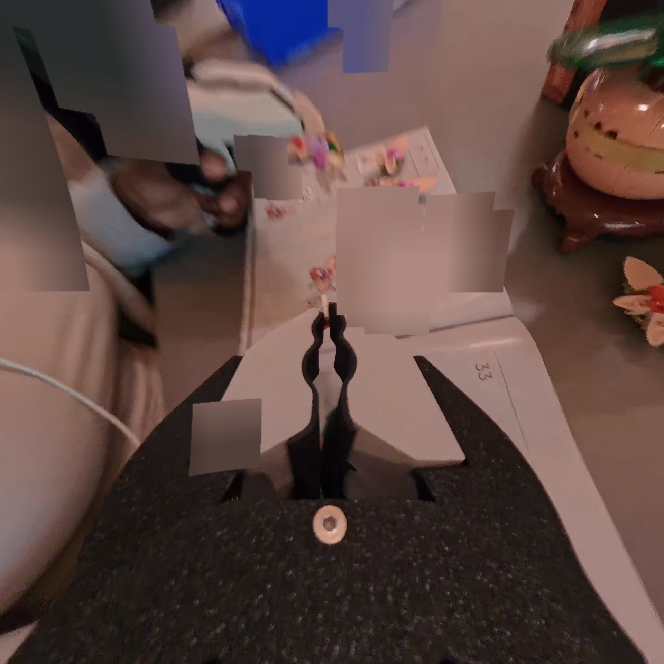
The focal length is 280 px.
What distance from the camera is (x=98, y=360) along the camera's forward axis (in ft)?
0.612

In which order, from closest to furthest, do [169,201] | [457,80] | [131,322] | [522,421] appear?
1. [522,421]
2. [169,201]
3. [131,322]
4. [457,80]

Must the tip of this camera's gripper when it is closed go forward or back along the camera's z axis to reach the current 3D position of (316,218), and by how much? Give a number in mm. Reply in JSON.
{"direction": "forward", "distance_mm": 97}

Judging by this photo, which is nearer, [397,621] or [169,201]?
[397,621]

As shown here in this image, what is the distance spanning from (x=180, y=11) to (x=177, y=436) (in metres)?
0.918

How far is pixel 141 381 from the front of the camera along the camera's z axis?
8.59 inches

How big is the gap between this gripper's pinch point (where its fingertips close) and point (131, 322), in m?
0.212

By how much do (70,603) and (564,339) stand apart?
0.204 metres

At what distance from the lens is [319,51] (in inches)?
14.73

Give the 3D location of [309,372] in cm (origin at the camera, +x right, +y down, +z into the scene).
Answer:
(-0.8, 1.4, 9.4)

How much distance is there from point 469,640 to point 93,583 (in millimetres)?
58

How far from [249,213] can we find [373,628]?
28.7 centimetres

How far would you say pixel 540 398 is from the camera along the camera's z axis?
0.142m

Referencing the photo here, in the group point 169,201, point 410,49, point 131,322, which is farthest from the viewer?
point 410,49

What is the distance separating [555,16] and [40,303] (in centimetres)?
51.3

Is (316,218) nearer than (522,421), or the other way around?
(522,421)

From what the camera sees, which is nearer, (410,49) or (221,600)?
(221,600)

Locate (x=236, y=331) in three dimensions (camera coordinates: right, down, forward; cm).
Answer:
(-7.2, -0.1, 21.1)

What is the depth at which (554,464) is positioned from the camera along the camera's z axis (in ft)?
0.427

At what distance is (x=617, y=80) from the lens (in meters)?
0.126

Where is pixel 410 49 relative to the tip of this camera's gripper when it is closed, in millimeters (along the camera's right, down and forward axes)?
(91, -313, 176)

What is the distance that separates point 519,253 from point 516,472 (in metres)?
0.166

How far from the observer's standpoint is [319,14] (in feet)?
1.179

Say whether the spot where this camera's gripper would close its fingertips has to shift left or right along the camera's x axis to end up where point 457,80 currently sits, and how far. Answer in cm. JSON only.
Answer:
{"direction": "right", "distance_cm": 12.5}

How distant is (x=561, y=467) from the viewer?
129 millimetres

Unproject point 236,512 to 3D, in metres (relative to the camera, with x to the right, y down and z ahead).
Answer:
(-0.017, 0.033, 0.051)

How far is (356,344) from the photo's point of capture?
99 millimetres
